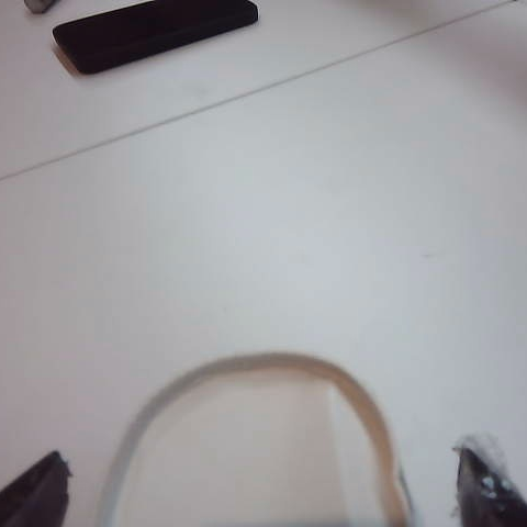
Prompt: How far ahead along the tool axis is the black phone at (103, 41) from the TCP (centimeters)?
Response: Approx. 37.4 cm.

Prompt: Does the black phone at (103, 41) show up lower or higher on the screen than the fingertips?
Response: The black phone at (103, 41) is higher in the image.

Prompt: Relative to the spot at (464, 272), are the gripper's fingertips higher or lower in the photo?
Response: In the photo, the gripper's fingertips appear lower than the spot at (464, 272).

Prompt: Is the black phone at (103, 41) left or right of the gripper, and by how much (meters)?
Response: 0.167 m to the left to line up with the black phone at (103, 41).

